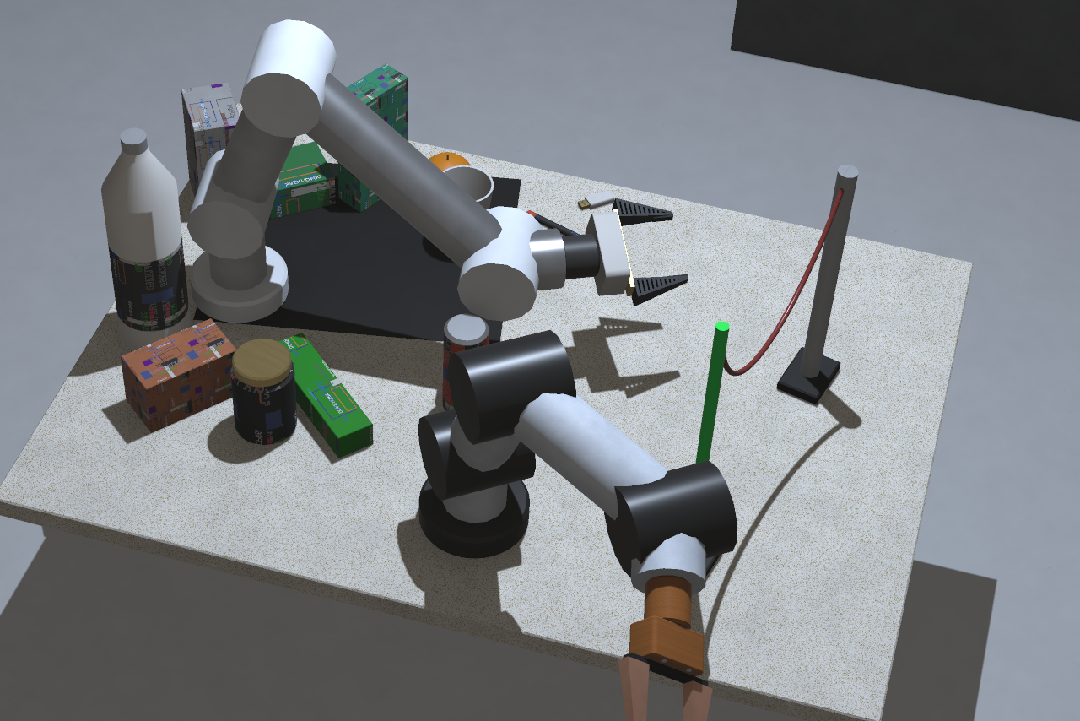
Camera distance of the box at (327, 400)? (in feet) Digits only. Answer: 8.4
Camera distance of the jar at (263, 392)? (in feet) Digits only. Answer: 8.1
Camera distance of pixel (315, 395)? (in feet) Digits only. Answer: 8.4
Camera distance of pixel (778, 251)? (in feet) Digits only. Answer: 9.3
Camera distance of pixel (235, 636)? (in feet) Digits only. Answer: 10.3
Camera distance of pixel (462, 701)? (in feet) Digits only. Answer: 10.1
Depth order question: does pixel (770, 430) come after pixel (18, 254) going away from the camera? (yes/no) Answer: No
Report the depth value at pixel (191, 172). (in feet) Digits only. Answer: 9.3
